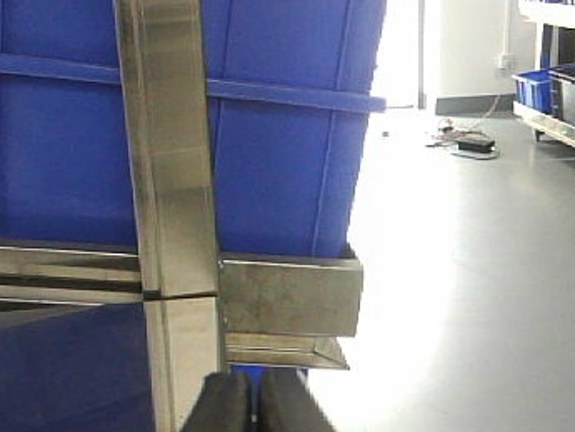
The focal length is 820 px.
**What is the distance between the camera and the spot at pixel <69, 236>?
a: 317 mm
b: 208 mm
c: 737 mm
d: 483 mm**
c

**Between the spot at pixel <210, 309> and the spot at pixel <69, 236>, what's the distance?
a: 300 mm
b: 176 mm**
b

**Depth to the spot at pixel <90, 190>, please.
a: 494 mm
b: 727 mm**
b

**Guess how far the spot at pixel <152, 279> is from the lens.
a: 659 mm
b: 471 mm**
a

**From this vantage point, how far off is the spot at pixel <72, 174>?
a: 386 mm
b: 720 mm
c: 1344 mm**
b

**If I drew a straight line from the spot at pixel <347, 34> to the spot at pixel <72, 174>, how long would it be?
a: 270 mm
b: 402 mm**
a

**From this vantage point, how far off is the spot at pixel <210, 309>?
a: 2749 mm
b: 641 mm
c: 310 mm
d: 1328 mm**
b

